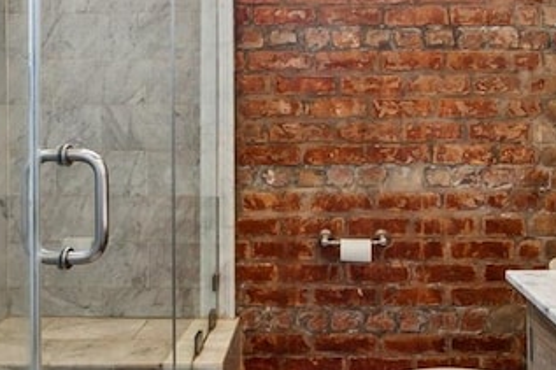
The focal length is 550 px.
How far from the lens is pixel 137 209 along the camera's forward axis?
5.25 feet

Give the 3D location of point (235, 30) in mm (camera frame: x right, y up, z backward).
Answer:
(-144, 541, -1870)

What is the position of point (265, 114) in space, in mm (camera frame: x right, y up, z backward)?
(-39, 249, -1899)

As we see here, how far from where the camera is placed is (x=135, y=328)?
162cm

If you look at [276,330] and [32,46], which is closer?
[32,46]

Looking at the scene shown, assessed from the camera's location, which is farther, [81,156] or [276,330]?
[276,330]

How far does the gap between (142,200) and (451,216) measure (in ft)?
3.34

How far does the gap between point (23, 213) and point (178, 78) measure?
622mm

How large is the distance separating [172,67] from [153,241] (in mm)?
527

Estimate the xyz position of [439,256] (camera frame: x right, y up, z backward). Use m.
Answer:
(0.56, -0.24, -1.89)

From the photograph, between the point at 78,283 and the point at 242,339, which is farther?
the point at 242,339

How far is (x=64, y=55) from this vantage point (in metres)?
1.40

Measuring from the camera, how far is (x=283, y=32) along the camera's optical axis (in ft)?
6.08

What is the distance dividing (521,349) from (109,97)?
1573mm

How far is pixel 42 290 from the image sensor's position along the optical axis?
55.1 inches

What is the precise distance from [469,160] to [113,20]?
4.01ft

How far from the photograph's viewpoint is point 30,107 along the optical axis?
1.30 meters

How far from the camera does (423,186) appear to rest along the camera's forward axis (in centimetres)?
187

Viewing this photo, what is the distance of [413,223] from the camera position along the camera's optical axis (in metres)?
1.89

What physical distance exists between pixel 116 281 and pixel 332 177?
76 cm

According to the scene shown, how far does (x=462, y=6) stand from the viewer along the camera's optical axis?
1.78 m
